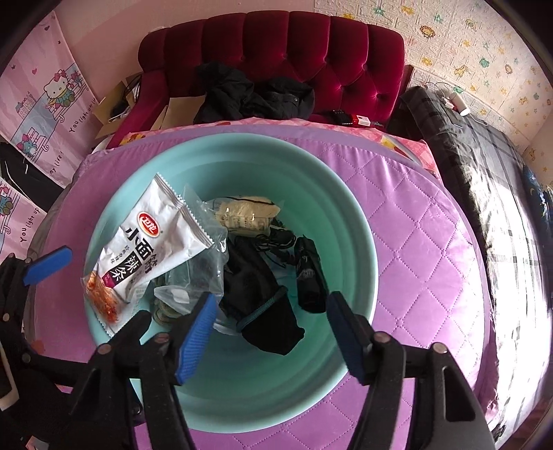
I need to know: is the spot at pixel <350, 343> nearer the camera than the spot at pixel <284, 282> is?
Options: No | Yes
=> Yes
What's the length of the vector from the spot at pixel <253, 325> to the spot at pixel <428, 276>?
Options: 22.6 centimeters | 48.8 centimeters
=> 22.6 centimeters
So how far is the spot at pixel <284, 282> from the spot at pixel <350, 343>?
Options: 14.6 centimeters | 63.5 centimeters | 30.4 centimeters | 7.0 centimeters
=> 14.6 centimeters
Give an estimate of the distance between the spot at pixel <130, 281> and the spot at pixel <187, 223>.
Options: 6.7 centimeters | 3.4 centimeters | 1.8 centimeters
=> 6.7 centimeters
What's the depth to the spot at pixel <187, 223>?
Options: 7.2 centimeters | 14.5 centimeters
=> 14.5 centimeters
